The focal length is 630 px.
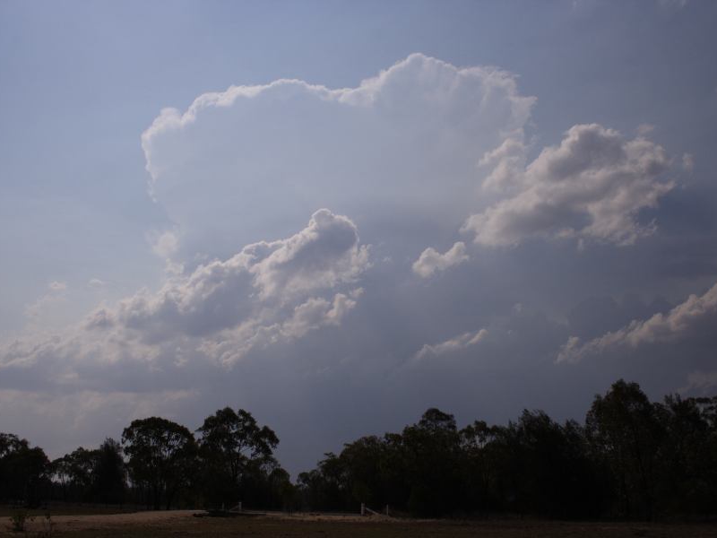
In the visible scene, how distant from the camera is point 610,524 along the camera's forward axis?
160 ft

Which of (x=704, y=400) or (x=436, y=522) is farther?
(x=704, y=400)

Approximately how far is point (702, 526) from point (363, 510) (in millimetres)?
35022

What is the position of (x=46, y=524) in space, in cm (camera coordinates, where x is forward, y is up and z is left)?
(3981, -1598, 1948)

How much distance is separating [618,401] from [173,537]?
48569 mm

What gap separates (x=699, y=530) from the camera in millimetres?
40994

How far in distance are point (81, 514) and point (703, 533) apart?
5535 centimetres

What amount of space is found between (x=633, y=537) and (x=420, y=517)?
3119 centimetres

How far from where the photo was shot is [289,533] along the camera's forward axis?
37283 mm

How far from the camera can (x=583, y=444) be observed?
67.2 meters

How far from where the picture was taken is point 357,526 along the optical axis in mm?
45284

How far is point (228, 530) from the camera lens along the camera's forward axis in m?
39.3

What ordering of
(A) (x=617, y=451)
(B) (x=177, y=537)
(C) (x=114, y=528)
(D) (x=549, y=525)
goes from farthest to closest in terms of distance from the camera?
1. (A) (x=617, y=451)
2. (D) (x=549, y=525)
3. (C) (x=114, y=528)
4. (B) (x=177, y=537)

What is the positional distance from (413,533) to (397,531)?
122 inches

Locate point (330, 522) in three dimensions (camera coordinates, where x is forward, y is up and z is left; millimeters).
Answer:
(51944, -20775, 2305)

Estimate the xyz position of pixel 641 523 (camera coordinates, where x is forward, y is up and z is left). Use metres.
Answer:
(53.68, -21.71, -24.16)

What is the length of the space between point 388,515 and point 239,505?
61.0 ft

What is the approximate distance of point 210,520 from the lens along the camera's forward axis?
54.0m

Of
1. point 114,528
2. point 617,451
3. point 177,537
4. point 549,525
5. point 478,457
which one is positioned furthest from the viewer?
point 478,457

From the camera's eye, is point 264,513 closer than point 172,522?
No

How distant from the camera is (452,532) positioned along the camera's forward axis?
39.4 m

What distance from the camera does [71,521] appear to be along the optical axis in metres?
45.0

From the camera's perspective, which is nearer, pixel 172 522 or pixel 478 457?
pixel 172 522
